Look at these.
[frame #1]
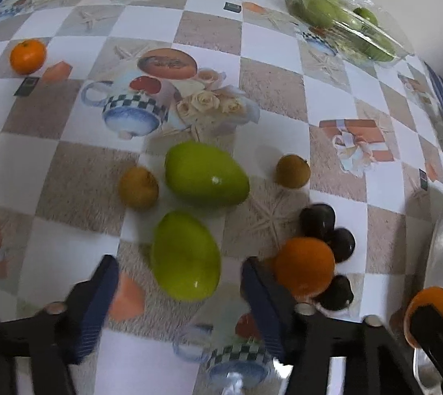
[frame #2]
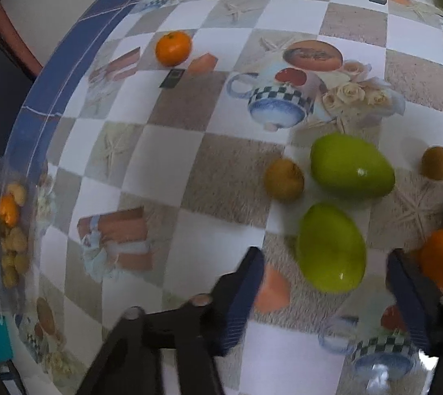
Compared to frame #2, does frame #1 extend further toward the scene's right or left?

right

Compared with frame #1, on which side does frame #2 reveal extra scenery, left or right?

left

